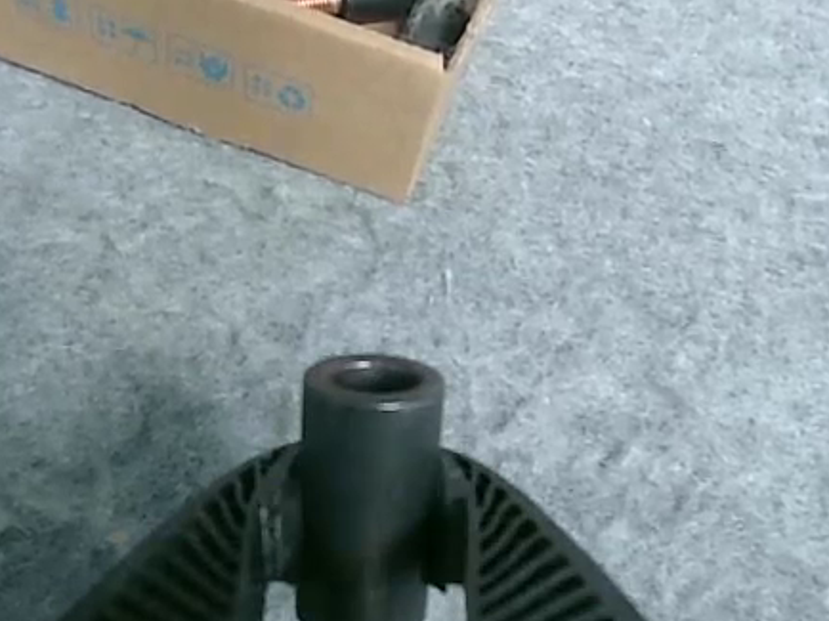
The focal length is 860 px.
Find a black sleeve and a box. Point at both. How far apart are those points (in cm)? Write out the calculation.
Black sleeve: pixel (369, 423), depth ≈ 11.1 cm
Box: pixel (165, 60), depth ≈ 23.4 cm
Difference across the image ≈ 10.3 cm
Depth difference = 23.4 - 11.1 = 12.3 cm
Distance = √(difference across the image² + depth difference²) = √(10.3² + 12.3²) = 16.0 cm
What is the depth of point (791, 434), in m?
0.229
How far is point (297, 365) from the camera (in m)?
0.212
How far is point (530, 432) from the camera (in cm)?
21.4
